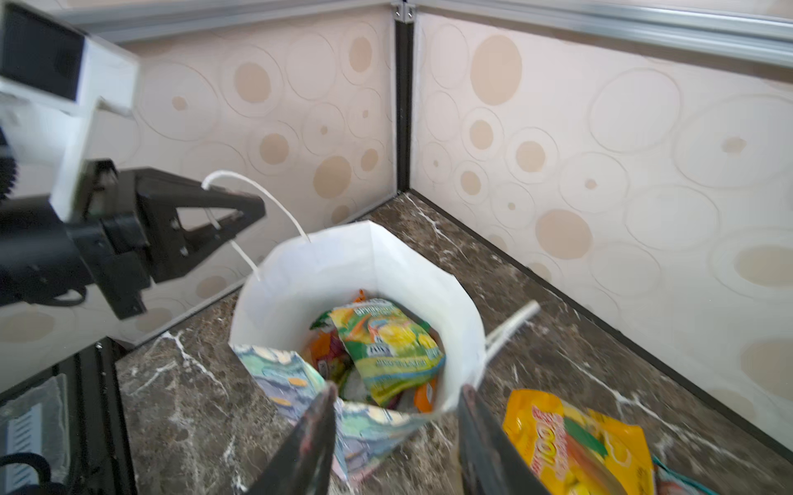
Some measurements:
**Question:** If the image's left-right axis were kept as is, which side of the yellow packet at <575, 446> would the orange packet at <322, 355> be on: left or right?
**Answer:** left

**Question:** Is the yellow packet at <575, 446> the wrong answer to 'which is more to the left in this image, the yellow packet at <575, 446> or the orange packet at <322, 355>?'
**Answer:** yes

